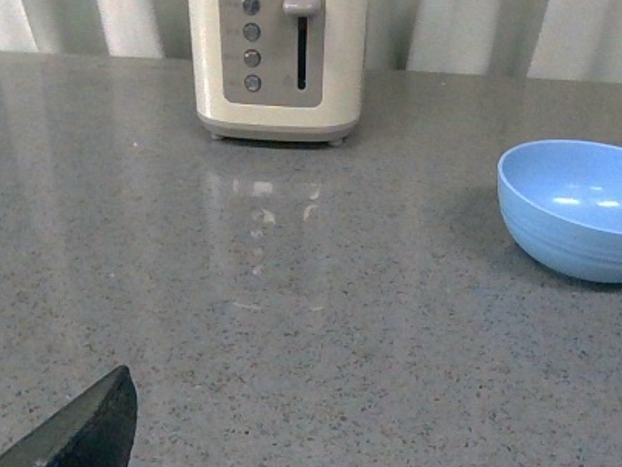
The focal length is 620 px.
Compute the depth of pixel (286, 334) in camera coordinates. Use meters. About 0.337 m from the camera.
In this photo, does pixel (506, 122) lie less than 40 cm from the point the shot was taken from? Nope
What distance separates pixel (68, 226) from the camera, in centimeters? Looks like 43.8 cm.
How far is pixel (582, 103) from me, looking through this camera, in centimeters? Roughly 72.4 cm.
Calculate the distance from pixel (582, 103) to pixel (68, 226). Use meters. I get 0.590 m.
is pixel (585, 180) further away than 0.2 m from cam Yep
